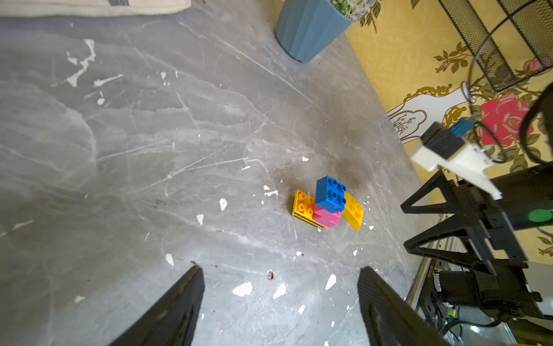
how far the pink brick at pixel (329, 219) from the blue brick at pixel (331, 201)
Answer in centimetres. approx 4.8 centimetres
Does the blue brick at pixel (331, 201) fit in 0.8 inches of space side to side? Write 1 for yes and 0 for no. 0
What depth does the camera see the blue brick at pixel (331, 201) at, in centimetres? The depth is 22.2 centimetres.
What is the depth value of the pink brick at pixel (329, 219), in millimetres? I'd estimate 259 millimetres.
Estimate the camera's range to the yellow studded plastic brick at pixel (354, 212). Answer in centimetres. 33.1 centimetres from the camera.
